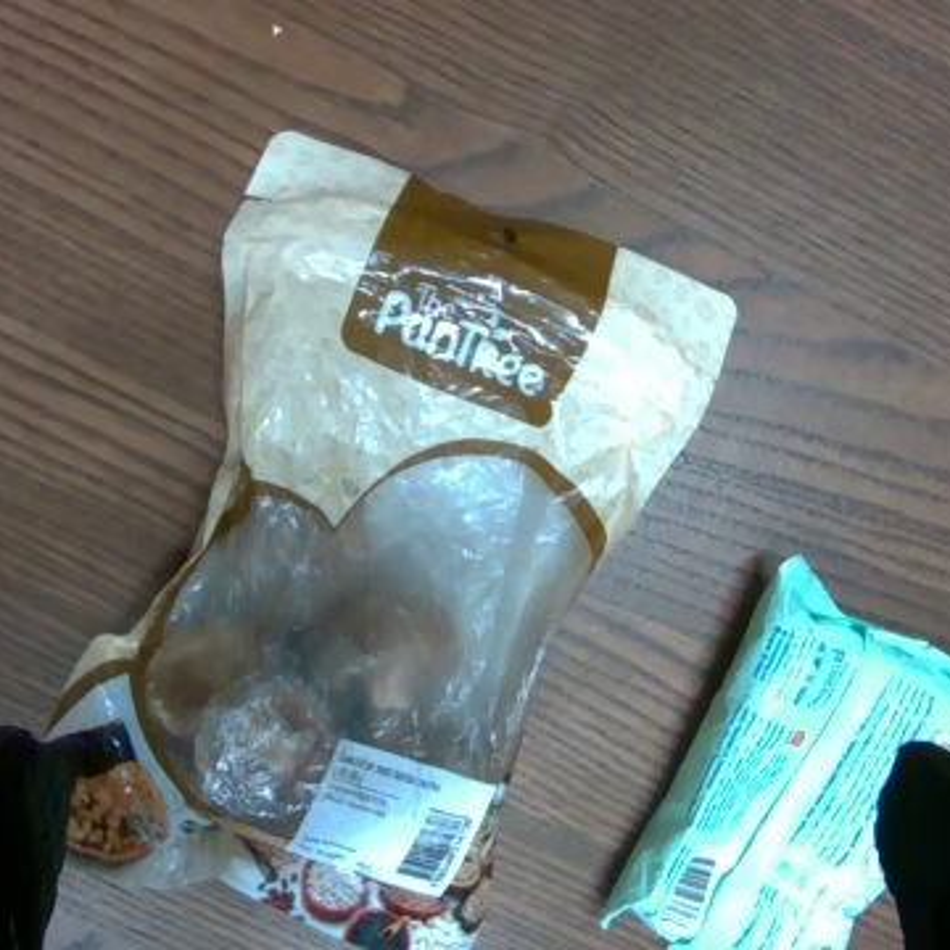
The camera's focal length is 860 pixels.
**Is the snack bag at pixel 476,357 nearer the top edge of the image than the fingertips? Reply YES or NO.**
YES.

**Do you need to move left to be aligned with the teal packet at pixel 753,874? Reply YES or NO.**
NO.

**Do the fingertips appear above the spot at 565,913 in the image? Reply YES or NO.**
YES.

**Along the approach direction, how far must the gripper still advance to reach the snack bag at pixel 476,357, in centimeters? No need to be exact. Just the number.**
17

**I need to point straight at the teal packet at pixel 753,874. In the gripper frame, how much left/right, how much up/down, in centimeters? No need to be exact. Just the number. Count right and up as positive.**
(9, -15)

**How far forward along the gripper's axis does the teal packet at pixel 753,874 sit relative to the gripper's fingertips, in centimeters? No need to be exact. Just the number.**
11

